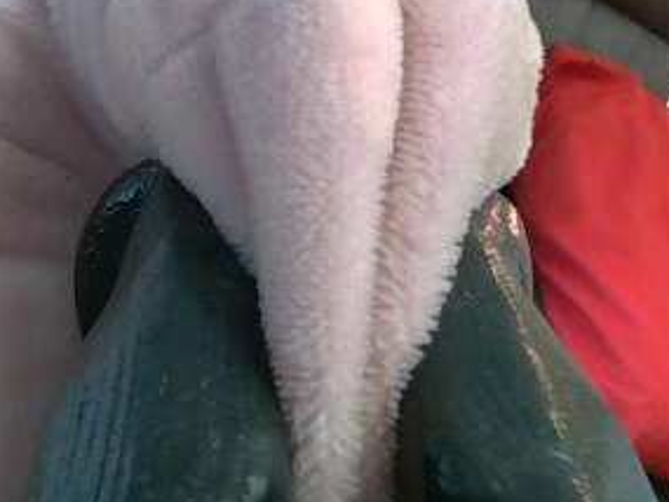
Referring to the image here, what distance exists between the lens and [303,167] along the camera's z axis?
62mm

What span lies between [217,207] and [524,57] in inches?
1.09

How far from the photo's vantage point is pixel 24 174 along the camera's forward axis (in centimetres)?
10.9

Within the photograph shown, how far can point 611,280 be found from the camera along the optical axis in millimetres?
1103

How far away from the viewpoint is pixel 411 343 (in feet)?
0.205

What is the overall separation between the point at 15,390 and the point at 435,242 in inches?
1.97

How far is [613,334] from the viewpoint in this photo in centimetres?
105.2

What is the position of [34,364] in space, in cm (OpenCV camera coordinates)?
(-3.1, 1.2, 9.6)

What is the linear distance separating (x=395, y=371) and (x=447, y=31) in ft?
0.082

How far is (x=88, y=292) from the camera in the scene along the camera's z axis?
0.283 feet

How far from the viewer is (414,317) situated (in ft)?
0.206

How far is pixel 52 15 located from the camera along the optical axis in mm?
103

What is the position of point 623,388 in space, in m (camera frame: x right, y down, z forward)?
(0.284, 0.133, 1.007)

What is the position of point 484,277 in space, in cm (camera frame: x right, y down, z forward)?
(1.0, 0.2, 6.7)

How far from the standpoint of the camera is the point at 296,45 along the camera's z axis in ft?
0.207
